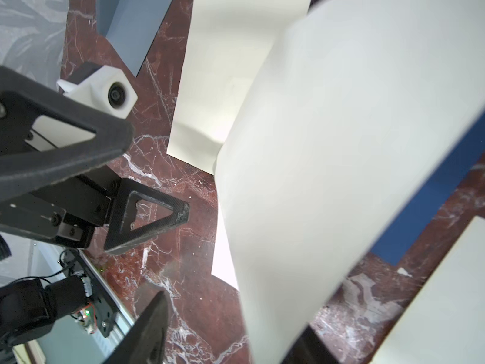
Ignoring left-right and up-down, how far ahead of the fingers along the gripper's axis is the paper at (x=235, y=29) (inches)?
8.3 inches
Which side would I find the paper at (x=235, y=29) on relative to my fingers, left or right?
right
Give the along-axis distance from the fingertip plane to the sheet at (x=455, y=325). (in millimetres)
27 millimetres
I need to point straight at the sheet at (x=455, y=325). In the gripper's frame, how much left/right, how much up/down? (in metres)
0.167 metres right; 0.061 metres down
